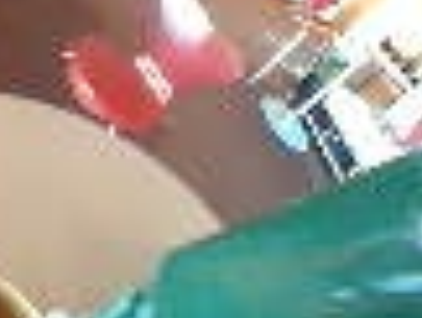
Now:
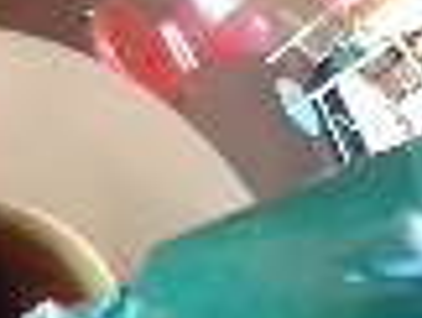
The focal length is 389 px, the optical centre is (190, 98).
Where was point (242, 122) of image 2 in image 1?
[228, 145]
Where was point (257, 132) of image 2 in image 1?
[245, 153]
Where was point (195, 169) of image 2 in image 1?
[175, 212]
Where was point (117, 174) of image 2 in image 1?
[88, 219]
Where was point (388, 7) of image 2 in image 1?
[368, 16]
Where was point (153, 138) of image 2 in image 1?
[123, 181]
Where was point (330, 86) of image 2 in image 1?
[315, 100]
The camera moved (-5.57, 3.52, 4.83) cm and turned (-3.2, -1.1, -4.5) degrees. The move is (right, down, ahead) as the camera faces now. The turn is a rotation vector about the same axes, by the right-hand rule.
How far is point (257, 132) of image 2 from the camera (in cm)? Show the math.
Same point in image 1: (245, 153)
Lens distortion: small
With the camera's turn undone = (245, 153) rotated by (3.2, 1.1, 4.5) degrees = (249, 136)
Shift in x = 249 − 257 = -8 px, too small to triangulate
Depth ≈ 263.6 cm
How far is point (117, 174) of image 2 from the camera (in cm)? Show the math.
Same point in image 1: (88, 219)
Lens distortion: too large to triangulate
Depth ≈ 54.8 cm
